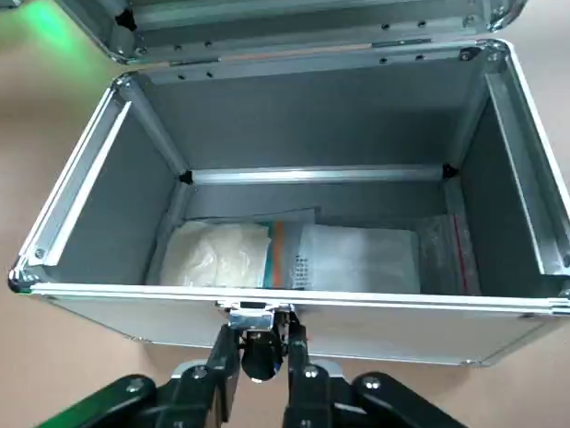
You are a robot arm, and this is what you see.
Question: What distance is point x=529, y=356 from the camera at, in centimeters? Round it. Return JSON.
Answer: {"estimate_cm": 22}

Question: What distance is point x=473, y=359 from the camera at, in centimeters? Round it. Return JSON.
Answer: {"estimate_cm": 20}

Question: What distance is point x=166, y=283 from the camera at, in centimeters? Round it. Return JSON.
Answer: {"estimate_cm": 27}

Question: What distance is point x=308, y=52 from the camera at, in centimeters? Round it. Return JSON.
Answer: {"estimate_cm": 22}

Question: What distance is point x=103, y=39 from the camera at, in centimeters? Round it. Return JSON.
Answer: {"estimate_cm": 22}

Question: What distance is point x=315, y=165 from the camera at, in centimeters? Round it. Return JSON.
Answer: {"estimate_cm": 31}

